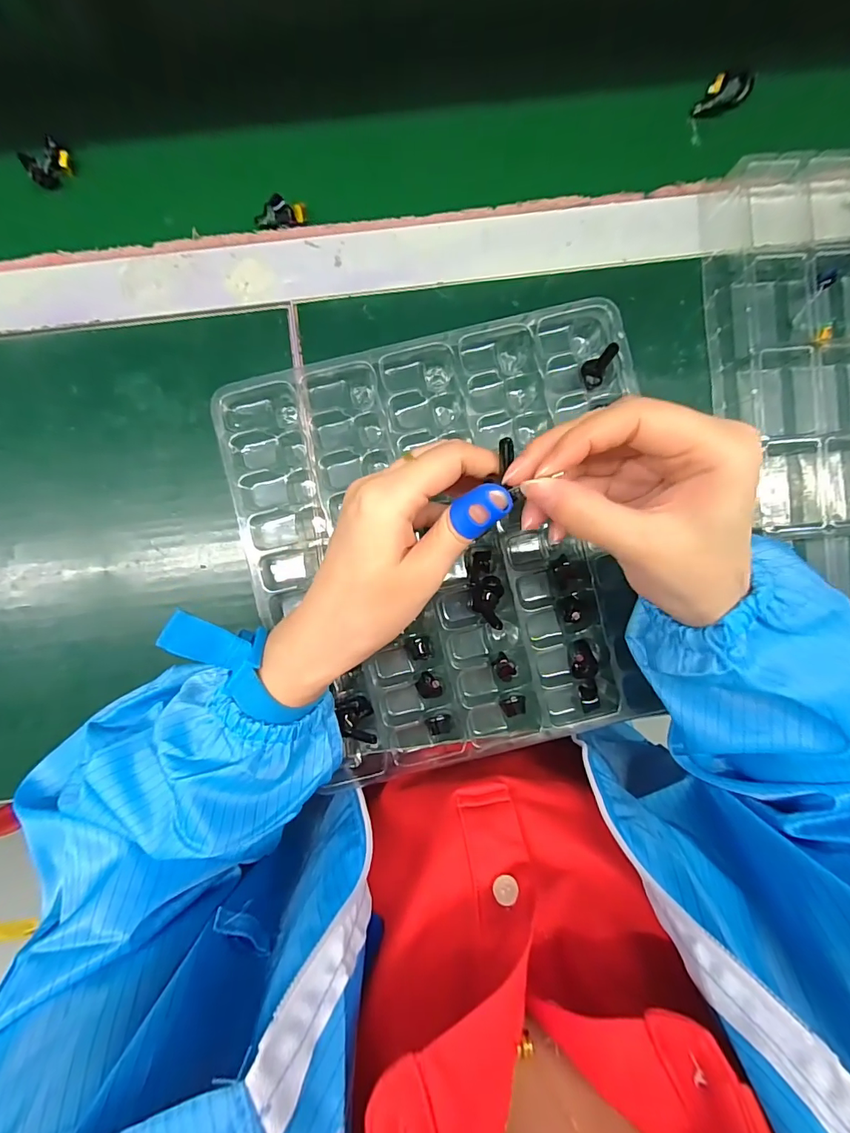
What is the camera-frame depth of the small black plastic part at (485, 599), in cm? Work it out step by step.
Edge pixels: (494, 575), (492, 629)
Real size across the view ≈ 3.3 cm
Apparent size = sqrt((494 - 492)^2 + (629 - 575)^2) = 54 px
Focal length ≈ 450 px
Depth = focal length * real size / apparent size = 450 * 3.3 / 54 = 27.5 cm
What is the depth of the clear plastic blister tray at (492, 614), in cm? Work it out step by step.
Edge pixels: (227, 483), (638, 387)
Real size across the view ≈ 26.6 cm
Apparent size = sqrt((638 - 227)^2 + (483 - 387)^2) = 422 px
Depth = focal length * real size / apparent size = 450 * 26.6 / 422 = 28.4 cm
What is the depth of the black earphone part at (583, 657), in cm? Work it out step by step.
Edge pixels: (583, 638), (583, 679)
Real size across the view ≈ 2.6 cm
Apparent size = 679 - 638 = 41 px
Depth = focal length * real size / apparent size = 450 * 2.6 / 41 = 28.5 cm
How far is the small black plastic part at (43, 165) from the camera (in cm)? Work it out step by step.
Edge pixels: (45, 136), (70, 177)
Real size across the view ≈ 3.2 cm
Apparent size = sqrt((70 - 45)^2 + (177 - 136)^2) = 48 px
Depth = focal length * real size / apparent size = 450 * 3.2 / 48 = 30.0 cm
